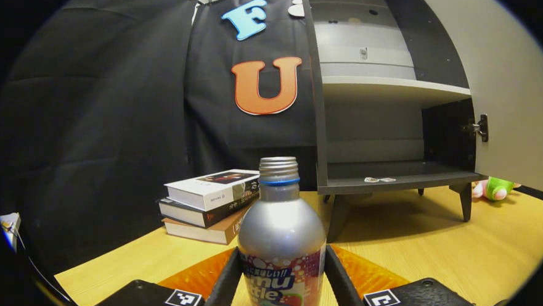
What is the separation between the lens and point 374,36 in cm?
51.4

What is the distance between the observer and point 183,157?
85.4 cm

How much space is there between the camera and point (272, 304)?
9.4 cm

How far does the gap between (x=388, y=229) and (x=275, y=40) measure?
948mm

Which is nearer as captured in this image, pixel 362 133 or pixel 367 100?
pixel 367 100

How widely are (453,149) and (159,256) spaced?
72.4 centimetres

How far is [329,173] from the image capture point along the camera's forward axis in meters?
0.41

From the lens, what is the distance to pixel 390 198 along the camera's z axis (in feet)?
1.79

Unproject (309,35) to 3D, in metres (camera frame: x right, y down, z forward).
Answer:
(0.063, -0.247, 0.299)

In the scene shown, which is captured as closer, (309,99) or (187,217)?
(187,217)

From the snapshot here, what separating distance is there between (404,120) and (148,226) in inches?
41.84

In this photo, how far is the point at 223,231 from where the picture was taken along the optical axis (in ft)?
1.20

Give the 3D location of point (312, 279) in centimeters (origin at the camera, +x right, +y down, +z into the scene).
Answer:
(2.4, 8.9, 9.7)

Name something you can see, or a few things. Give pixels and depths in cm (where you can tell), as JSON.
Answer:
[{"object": "bottle", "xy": [281, 253], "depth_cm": 9.4}, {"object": "cabinet", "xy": [389, 93], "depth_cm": 33.8}, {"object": "table", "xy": [487, 247]}]

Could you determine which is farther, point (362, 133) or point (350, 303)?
point (362, 133)

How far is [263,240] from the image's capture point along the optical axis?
0.10 m

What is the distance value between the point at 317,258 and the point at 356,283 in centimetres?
3.1

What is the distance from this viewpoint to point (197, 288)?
0.254 ft
